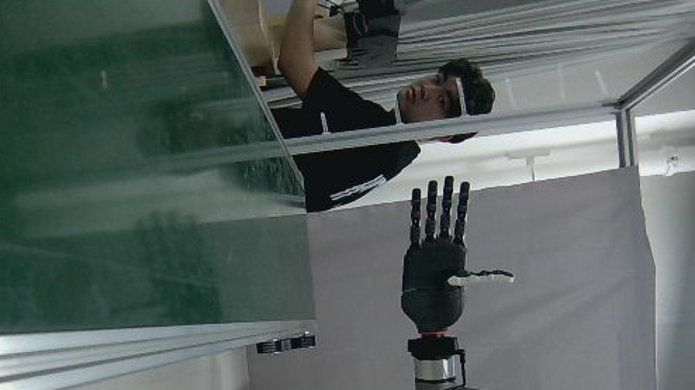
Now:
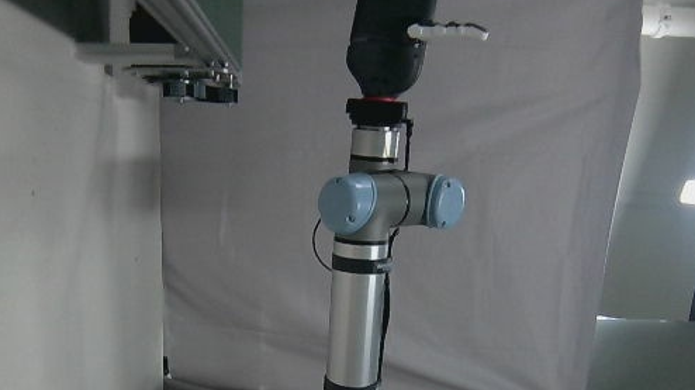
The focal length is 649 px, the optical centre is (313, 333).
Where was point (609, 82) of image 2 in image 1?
[627, 268]
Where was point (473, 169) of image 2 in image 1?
[521, 359]
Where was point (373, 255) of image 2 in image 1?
out of view
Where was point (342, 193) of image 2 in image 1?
out of view
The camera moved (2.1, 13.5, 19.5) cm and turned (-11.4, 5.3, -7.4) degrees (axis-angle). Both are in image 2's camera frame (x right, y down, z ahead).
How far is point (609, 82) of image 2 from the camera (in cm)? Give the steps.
Match in image 1: (627, 268)
Lens distortion: small
With the camera's turn undone = (627, 268) rotated by (11.4, -5.3, 7.4) degrees = (579, 177)
Disparity in y = 177 - 82 = 95 px
Pixels from centre = 177 - 333 = -156 px
Depth = (focal length * move down - pixels from centre * move ahead) / disparity = (649 * 13.5 - (-156) * 19.5) / 95 = (8761.5 - (-3042)) / 95 = 11803.5 / 95 = 124.2 cm
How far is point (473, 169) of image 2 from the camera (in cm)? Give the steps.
Match in image 1: (521, 359)
Lens distortion: small
With the camera's turn undone = (521, 359) rotated by (11.4, -5.3, 7.4) degrees = (461, 253)
Disparity in y = 253 - 169 = 84 px
Pixels from centre = 253 - 333 = -80 px
Depth = (focal length * move down - pixels from centre * move ahead) / disparity = (649 * 13.5 - (-80) * 19.5) / 84 = (8761.5 - (-1560)) / 84 = 10321.5 / 84 = 122.9 cm
